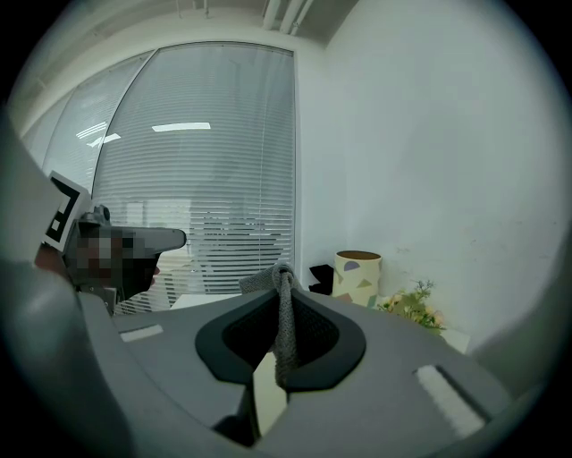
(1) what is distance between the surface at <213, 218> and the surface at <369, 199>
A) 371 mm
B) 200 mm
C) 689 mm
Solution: C
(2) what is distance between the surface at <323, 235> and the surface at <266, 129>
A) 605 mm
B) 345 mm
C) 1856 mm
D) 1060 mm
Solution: A
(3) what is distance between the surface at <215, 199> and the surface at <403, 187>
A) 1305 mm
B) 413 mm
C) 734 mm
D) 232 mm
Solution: C
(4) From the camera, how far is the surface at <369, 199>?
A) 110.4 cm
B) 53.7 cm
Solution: B
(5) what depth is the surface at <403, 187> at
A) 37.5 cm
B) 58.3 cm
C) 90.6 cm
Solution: A
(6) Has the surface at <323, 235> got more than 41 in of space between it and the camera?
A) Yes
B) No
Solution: B
